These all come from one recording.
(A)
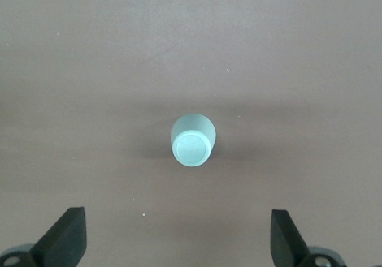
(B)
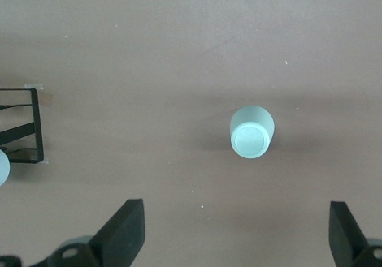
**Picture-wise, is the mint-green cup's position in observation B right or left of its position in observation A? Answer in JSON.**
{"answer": "right"}

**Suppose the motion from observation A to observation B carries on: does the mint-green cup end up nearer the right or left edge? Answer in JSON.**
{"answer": "right"}

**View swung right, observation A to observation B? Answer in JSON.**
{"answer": "no"}

